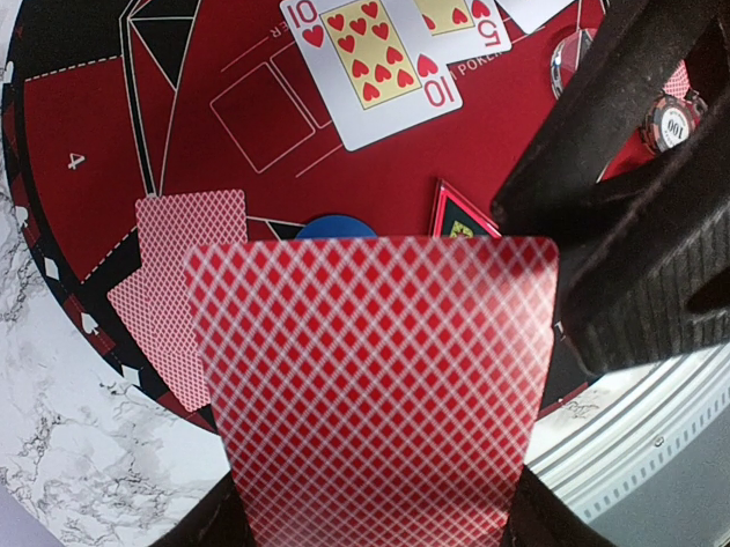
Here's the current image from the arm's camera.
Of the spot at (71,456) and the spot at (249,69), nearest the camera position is the spot at (249,69).
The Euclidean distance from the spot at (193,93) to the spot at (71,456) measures 28 cm.
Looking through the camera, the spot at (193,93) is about 17 cm away.
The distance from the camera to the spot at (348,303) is 6 cm.
